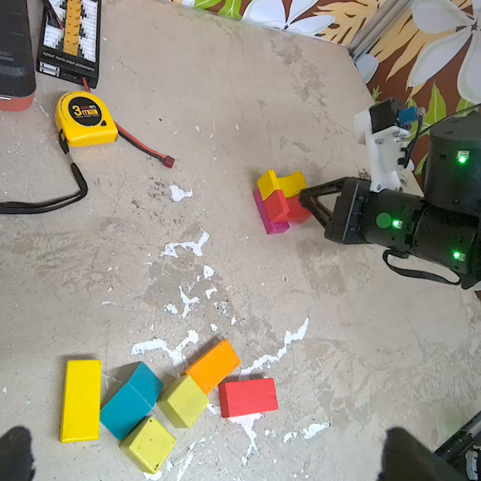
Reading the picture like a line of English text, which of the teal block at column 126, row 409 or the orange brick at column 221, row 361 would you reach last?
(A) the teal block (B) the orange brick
B
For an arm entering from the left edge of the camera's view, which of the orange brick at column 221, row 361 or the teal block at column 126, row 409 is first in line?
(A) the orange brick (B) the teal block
B
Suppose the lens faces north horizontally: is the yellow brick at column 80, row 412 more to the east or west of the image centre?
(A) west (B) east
A
